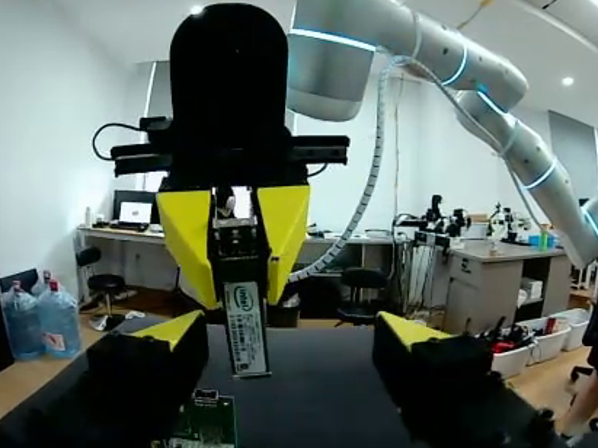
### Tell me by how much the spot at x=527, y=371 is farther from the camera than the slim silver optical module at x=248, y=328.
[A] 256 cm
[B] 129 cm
B

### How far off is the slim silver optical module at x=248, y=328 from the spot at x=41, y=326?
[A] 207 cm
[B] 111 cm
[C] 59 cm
A

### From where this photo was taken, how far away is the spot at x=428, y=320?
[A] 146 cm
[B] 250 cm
B

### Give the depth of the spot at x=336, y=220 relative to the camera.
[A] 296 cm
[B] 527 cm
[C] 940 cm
A

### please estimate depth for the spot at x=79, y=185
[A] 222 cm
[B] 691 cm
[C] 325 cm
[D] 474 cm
A

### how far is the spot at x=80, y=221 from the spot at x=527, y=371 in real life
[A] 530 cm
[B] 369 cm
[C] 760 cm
B

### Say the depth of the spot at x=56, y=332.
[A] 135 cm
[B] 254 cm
A

